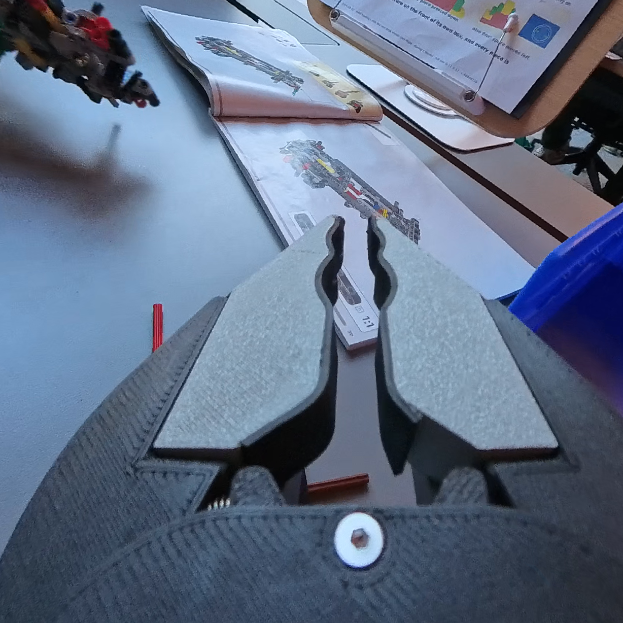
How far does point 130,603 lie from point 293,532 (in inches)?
0.72

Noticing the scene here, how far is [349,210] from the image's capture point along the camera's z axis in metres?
0.32

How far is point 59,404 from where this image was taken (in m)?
0.19

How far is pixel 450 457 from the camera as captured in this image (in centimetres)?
6.7

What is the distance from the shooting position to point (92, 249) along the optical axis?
243 mm

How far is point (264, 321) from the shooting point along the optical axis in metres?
0.09

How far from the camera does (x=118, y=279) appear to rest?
0.23m

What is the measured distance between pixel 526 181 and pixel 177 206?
395 millimetres

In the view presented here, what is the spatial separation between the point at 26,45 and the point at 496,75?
0.38 metres

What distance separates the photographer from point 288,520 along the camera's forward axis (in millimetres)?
56

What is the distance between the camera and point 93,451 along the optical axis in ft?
0.23

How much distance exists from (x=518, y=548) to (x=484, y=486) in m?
0.01

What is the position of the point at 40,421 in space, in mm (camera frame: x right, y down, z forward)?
(-106, 41, 185)

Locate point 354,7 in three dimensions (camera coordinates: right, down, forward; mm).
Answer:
(51, -352, 426)

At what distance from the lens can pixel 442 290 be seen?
96 mm

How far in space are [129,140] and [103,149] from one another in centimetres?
2.2

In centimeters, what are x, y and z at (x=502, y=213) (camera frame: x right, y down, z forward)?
(19.5, -10.1, 38.3)

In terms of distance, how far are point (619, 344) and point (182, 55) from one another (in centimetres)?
46.6
